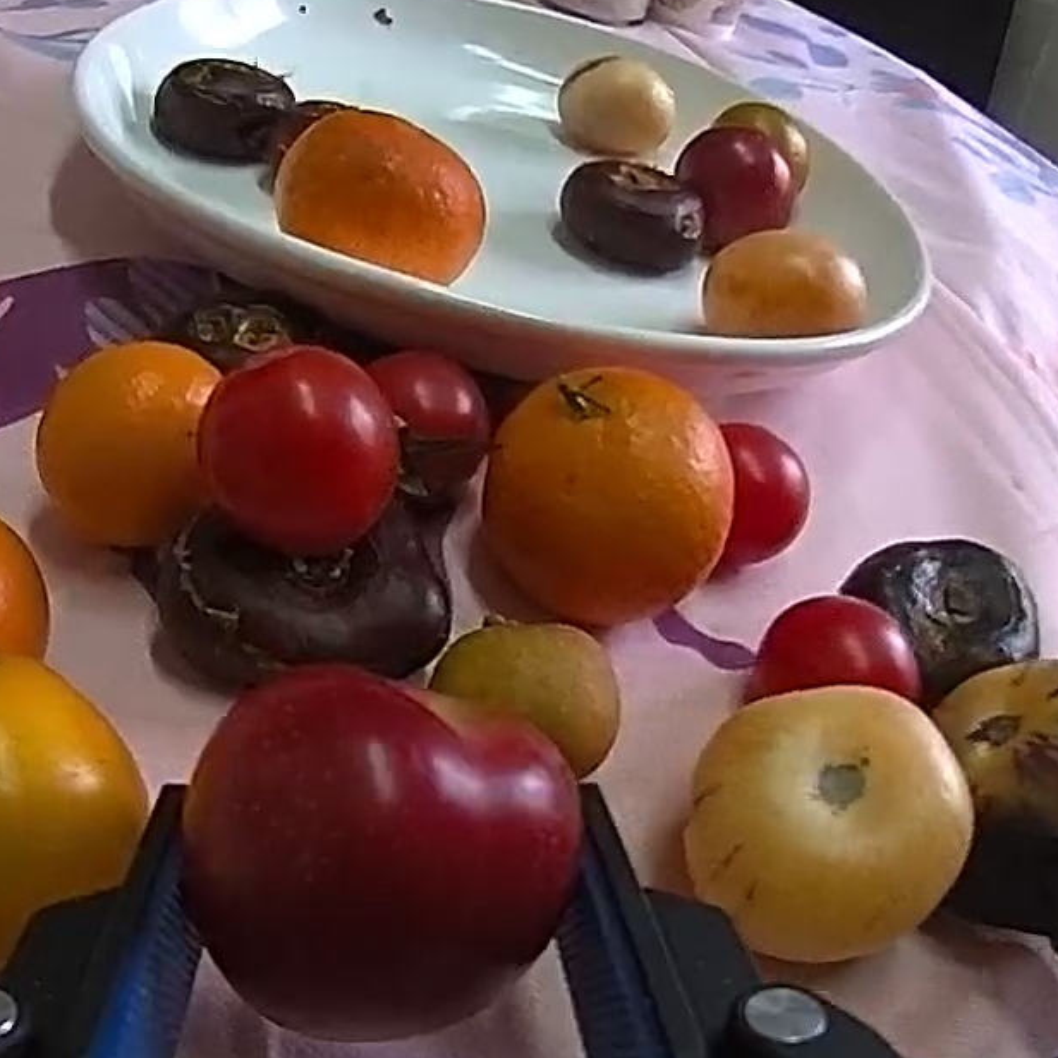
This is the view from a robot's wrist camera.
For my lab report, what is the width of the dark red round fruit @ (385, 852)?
Somewhere near 3.9cm.

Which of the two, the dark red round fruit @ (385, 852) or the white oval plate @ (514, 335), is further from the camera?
That would be the white oval plate.

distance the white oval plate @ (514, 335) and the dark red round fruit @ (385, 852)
It's about 13.1cm.

